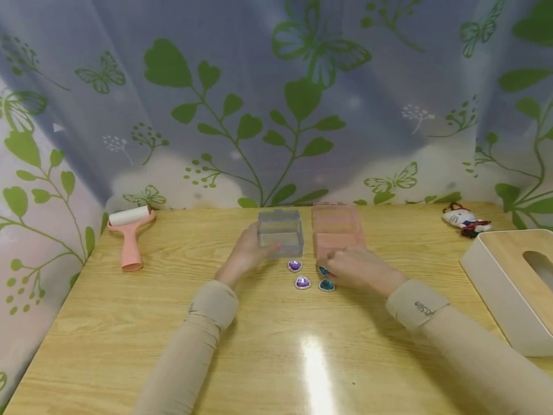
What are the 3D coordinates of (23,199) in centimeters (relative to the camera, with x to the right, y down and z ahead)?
(-46.9, -1.7, 49.7)

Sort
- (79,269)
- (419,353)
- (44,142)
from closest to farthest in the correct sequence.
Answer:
(419,353) < (44,142) < (79,269)

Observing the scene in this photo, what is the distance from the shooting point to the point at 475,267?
0.581 m

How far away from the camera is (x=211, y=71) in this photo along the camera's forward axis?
0.473 metres

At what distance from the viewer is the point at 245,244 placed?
0.550 metres

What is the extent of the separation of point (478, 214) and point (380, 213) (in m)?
0.207

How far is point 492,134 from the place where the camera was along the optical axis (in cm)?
58.8

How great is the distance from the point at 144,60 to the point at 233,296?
457 mm

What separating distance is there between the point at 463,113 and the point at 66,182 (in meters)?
0.797

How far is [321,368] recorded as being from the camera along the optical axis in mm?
490

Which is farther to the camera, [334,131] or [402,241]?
[402,241]

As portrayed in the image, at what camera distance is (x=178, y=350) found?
0.403 m

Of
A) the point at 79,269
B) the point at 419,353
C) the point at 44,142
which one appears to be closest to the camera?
the point at 419,353

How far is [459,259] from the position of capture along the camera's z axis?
634 mm

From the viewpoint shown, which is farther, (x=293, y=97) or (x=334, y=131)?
(x=334, y=131)

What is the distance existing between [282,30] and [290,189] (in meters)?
0.375

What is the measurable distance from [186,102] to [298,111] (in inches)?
8.08

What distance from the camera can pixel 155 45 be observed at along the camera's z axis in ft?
1.432

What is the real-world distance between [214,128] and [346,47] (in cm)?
26.9

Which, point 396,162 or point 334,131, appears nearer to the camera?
point 334,131

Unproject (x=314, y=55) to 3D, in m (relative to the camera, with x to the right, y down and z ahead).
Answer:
(0.060, -0.271, 0.473)

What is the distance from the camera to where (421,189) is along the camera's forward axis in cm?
71.5

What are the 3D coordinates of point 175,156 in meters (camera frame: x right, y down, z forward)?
(-0.223, -0.127, 0.624)
